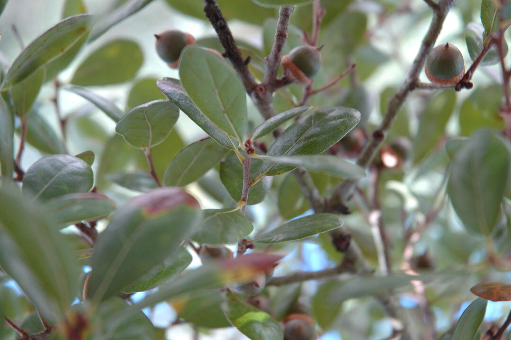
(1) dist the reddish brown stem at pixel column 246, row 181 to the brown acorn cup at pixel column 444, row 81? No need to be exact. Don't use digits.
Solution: three inches
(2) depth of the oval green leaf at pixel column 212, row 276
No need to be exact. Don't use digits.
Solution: five inches
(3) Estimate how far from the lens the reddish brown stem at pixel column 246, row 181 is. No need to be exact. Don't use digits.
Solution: seven inches
